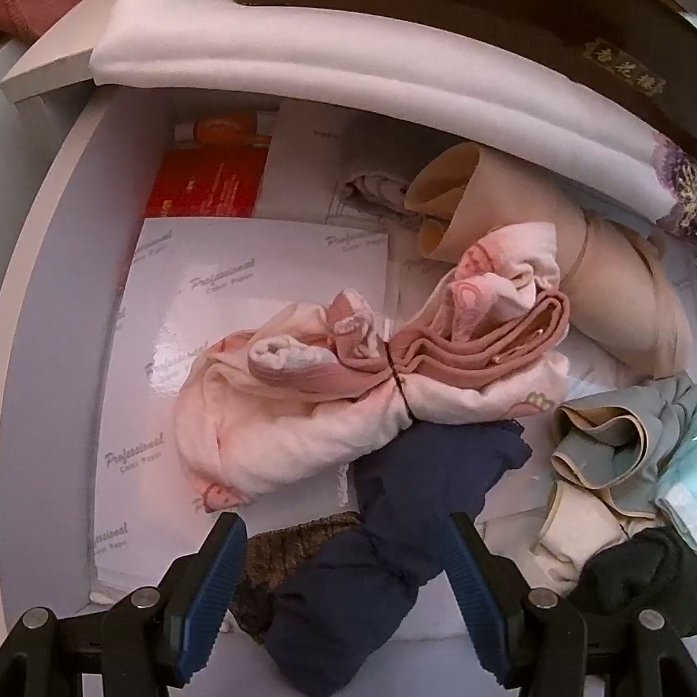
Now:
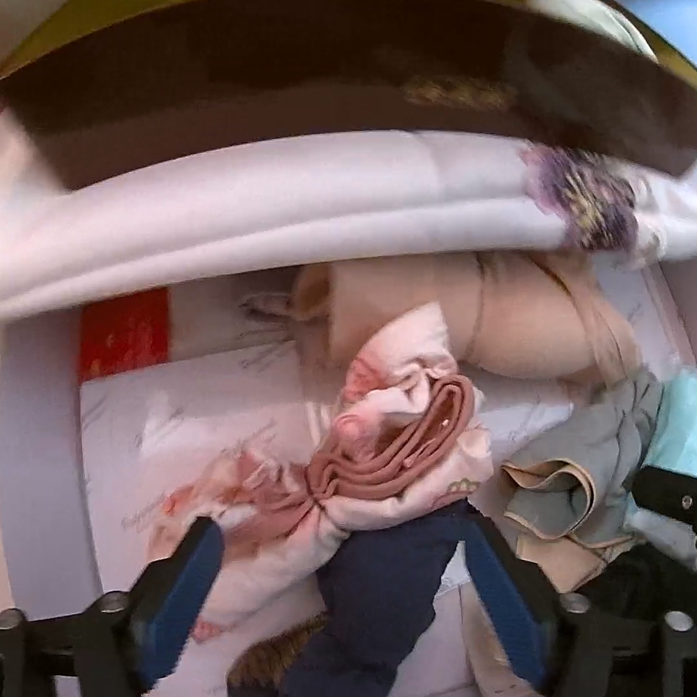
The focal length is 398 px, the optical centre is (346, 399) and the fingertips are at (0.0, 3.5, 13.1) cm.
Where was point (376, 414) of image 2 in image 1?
[492, 292]
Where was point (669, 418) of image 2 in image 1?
out of view
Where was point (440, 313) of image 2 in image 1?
[555, 236]
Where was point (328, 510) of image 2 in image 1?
[405, 385]
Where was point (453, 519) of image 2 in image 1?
[515, 436]
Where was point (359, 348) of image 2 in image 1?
[478, 238]
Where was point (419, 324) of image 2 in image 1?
[538, 236]
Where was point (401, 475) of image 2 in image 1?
[489, 368]
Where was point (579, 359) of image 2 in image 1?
[643, 337]
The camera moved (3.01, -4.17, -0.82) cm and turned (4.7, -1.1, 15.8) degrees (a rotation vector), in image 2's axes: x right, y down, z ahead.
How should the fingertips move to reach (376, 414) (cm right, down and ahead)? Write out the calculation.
Same point in image 1: (492, 292)
Lens distortion: small
With the camera's turn undone = (492, 292) rotated by (-4.7, 1.1, -15.8) degrees = (467, 289)
Shift in y = 289 - 414 = -125 px
Pixels from centre = 289 - 399 = -110 px
Depth = (focal length * move down - pixels from centre * move ahead) / shift = (398 * (-4.17) - (-110) * (-0.82)) / (-125) = (-1659.66 - 90.2) / (-125) = -1749.86 / (-125) = 14.0 cm
Right of the camera = (x - centre x) * depth / focal length = (376 - 346) * 14.0 / 398 = 1.1 cm
Down from the camera = (y - centre y) * depth / focal length = (414 - 399) * 14.0 / 398 = 0.5 cm
Offset = (right, down, depth) - fingertips = (1.1, 0.5, 14.0) - (0.0, 3.5, 13.1) = (1.1, -3.0, 0.9) cm
Between the fingers? no
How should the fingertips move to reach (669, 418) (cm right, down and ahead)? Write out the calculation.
Same point in image 1: out of view, so can't triangulate
Depth ≈ 16.3 cm
Right of the camera ≈ 17.5 cm
Down from the camera ≈ 1.0 cm
Offset = (right, down, depth) - fingertips = (17.5, 1.0, 16.3) - (0.0, 3.5, 13.1) = (17.5, -2.5, 3.2) cm
Between the fingers? no
